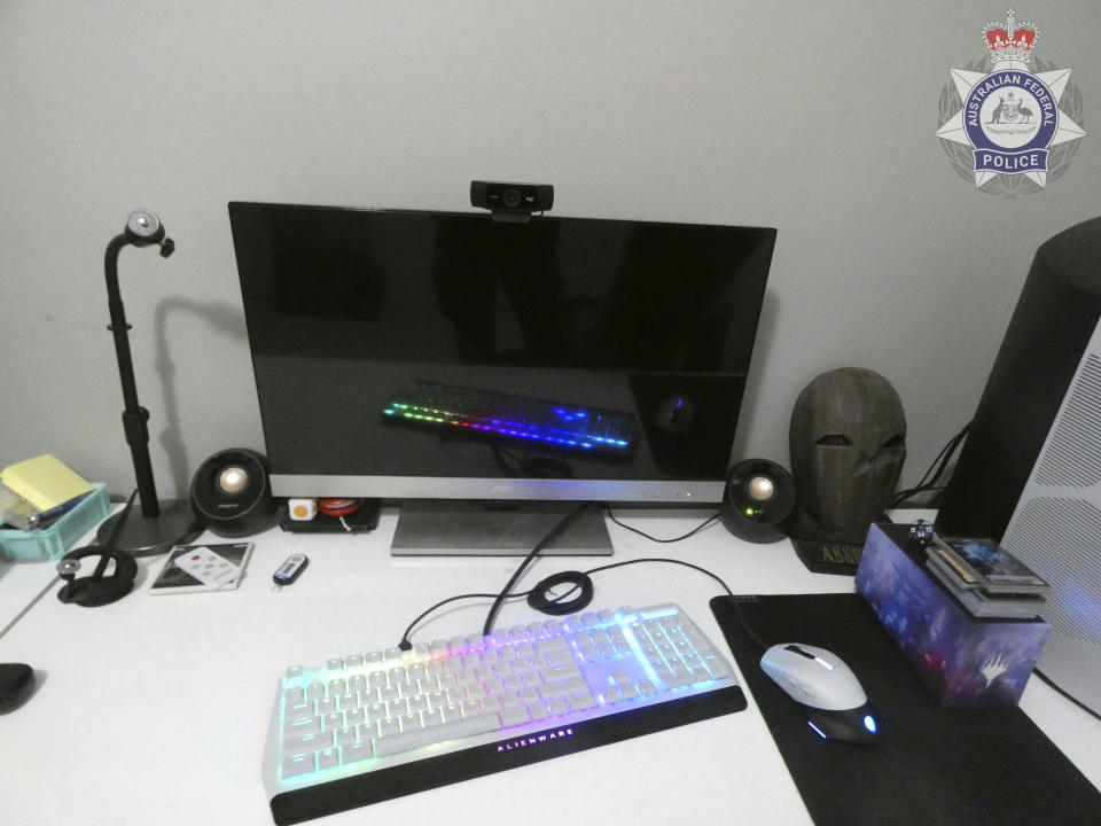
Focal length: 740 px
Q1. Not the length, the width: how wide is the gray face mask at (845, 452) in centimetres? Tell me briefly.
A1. The gray face mask at (845, 452) measures 14.7 cm across.

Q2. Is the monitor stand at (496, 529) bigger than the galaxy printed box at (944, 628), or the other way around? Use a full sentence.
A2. When the monitor stand at (496, 529) is compared to the galaxy printed box at (944, 628), the one with the greater longest dimension is the monitor stand.

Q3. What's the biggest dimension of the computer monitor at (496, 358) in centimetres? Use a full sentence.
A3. Along its longest axis, the computer monitor at (496, 358) measures 57.7 cm.

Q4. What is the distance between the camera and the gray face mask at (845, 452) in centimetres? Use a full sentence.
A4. Looking through the camera, the gray face mask at (845, 452) is about 92.9 cm away.

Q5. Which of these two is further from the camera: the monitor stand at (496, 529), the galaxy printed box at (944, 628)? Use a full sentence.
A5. When the monitor stand at (496, 529) and the galaxy printed box at (944, 628) are compared by camera distance, the farther is the monitor stand.

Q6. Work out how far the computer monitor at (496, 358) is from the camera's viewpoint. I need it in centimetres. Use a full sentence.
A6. The computer monitor at (496, 358) appears at a camera distance of 86.2 cm.

